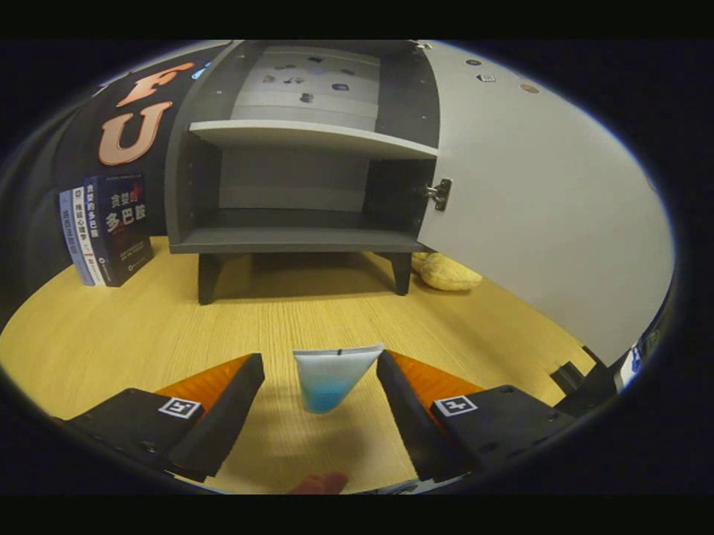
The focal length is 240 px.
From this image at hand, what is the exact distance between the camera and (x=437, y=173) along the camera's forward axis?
0.312 m

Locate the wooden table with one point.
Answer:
[136,335]

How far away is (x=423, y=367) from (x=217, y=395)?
10.1 cm

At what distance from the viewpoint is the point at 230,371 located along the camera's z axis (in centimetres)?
10.1

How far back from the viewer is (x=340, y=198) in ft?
1.671

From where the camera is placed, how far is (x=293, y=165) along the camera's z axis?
0.439 metres

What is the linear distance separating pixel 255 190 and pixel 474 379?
0.511m

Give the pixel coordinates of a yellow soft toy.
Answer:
[445, 273]

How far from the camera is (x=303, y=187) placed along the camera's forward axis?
0.470 m

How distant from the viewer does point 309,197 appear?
0.484 m

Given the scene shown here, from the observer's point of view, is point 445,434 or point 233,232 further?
point 233,232

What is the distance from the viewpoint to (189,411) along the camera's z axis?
0.176 ft

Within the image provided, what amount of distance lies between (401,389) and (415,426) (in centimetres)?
2.5

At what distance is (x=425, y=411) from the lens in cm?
7.5

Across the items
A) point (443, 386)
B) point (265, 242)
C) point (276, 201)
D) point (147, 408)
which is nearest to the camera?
point (147, 408)

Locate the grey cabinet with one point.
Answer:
(293, 238)

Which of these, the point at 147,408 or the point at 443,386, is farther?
the point at 443,386

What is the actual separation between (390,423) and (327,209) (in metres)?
0.461

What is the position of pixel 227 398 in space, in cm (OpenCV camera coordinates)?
(-5.1, 6.3, 7.6)

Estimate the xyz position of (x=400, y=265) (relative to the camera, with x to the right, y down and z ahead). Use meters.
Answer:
(0.067, -0.004, 0.372)
